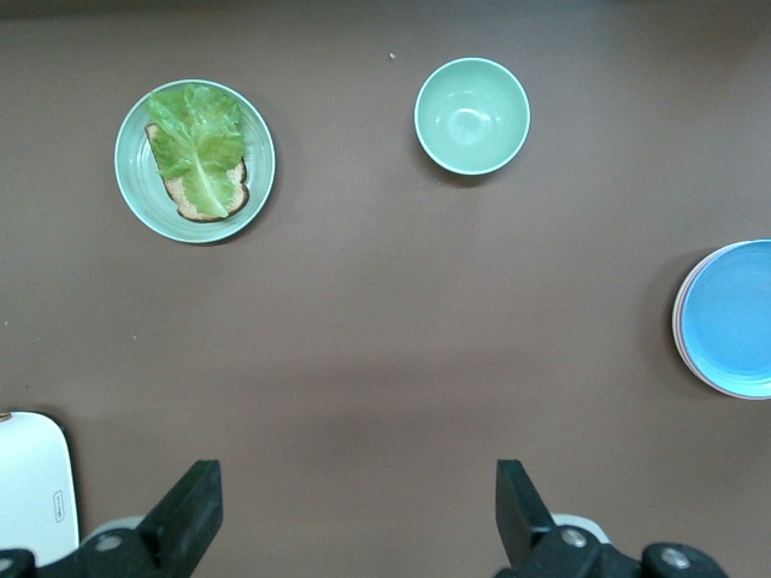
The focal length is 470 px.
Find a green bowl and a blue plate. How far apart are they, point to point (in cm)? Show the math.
Green bowl: at (472, 108), depth ≈ 58.1 cm
Blue plate: at (727, 301), depth ≈ 58.7 cm
Gap in the image plane ≈ 40.4 cm
Depth gap = 58.7 - 58.1 = 0.6 cm
Total distance = sqrt(gap in the image plane^2 + depth gap^2) = sqrt(40.4^2 + 0.6^2) = 40.4 cm
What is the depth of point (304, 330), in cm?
61.3
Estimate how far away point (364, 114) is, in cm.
59.5
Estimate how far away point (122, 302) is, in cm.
61.3
